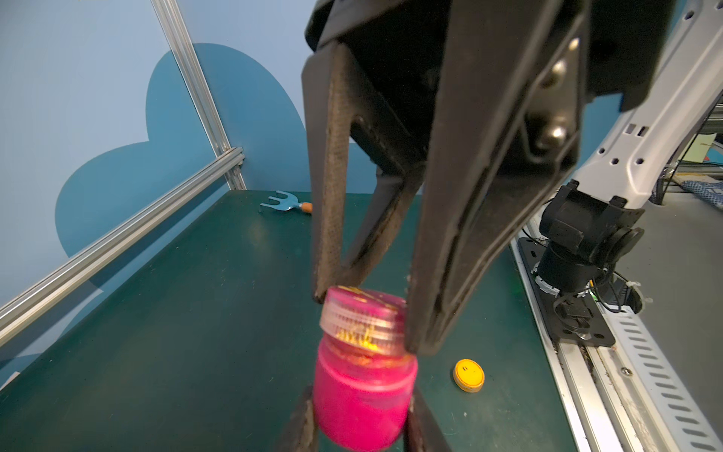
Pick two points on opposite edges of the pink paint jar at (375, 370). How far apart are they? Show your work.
Actual span ≈ 3.1 cm
Edge pixels: (316, 365), (416, 375)
Span in pixels = √((416 - 316)² + (375 - 365)²) = 100 px
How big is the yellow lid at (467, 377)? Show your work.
Actual span ≈ 3.4 cm
Edge pixels: (462, 389), (475, 362)
Span in pixels = √((475 - 462)² + (389 - 362)²) = 30 px
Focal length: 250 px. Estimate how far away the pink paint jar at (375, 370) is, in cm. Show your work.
Distance = focal length · actual span / span in pixels = 250 · 3.1 / 100 = 7.8 cm
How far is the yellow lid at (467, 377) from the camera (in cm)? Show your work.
Distance = focal length · actual span / span in pixels = 250 · 3.4 / 30 = 28.3 cm
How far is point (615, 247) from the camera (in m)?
0.284
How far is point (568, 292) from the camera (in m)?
0.349
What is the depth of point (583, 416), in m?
0.270
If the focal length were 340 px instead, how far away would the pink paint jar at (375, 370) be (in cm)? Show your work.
Distance = focal length · actual span / span in pixels = 340 · 3.1 / 100 = 10.5 cm
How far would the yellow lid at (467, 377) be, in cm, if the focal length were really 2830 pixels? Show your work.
Distance = focal length · actual span / span in pixels = 2830 · 3.4 / 30 = 320.7 cm
